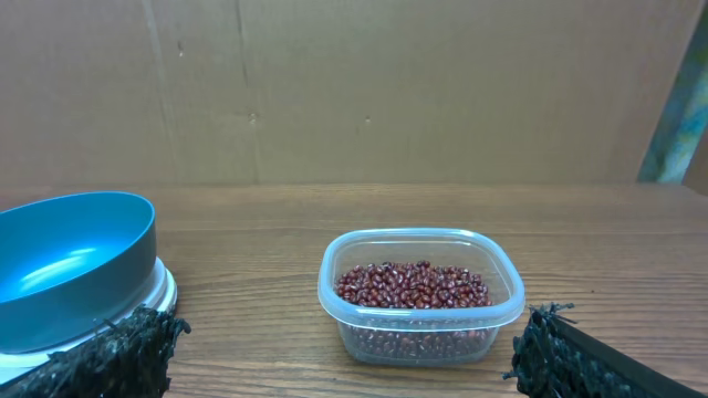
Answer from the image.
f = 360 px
Seen from the camera, the spot at pixel (196,176) lies at a depth of 64 cm.
Between the spot at pixel (584,268) and the spot at pixel (630,49), the more distant from the lens is the spot at pixel (630,49).
Between the spot at pixel (532,104) and the spot at pixel (220,358), the more distant from the lens is the spot at pixel (532,104).
Relative to the camera, the spot at pixel (44,33) sits at a depth of 55 cm.
The distance between the lens and the spot at pixel (392,210) is 54 cm.
